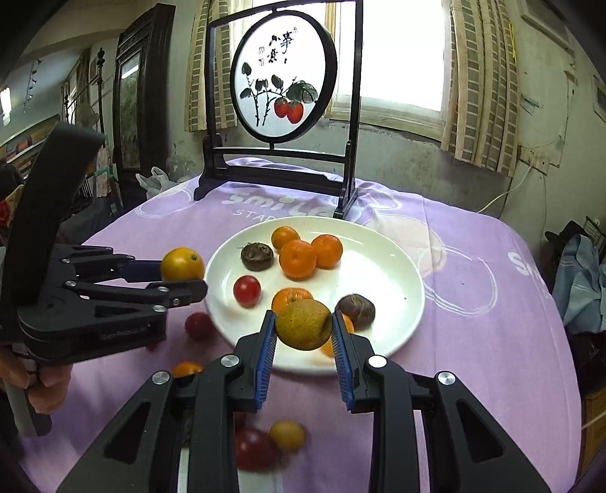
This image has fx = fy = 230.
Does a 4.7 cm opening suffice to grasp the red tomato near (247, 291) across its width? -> Yes.
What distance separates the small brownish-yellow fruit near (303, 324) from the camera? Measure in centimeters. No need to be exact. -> About 11 cm.
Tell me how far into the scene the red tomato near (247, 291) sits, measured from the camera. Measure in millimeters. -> About 238 mm.
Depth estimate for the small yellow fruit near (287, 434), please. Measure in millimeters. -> About 134 mm.
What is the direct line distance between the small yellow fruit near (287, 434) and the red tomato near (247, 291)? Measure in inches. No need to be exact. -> About 6 in.
